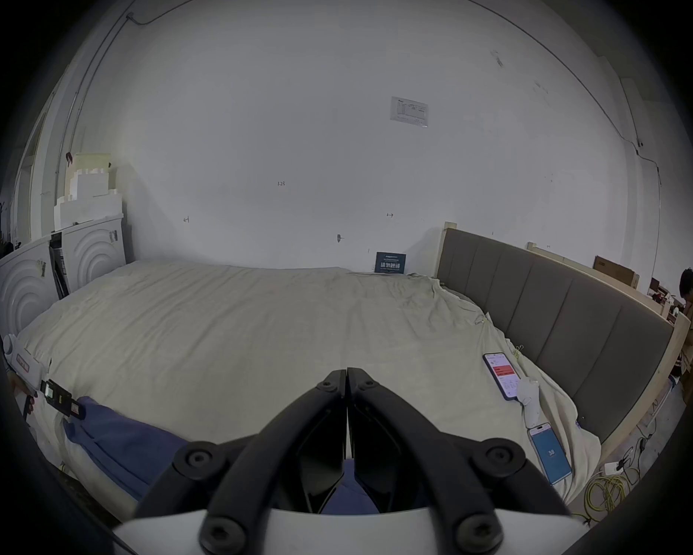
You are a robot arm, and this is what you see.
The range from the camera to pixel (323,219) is 1119 millimetres.
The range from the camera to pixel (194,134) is 887 millimetres.
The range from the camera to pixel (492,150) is 993 millimetres.
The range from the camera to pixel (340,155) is 1008 millimetres.
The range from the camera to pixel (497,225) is 1161 millimetres.
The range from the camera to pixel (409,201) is 1106 millimetres.
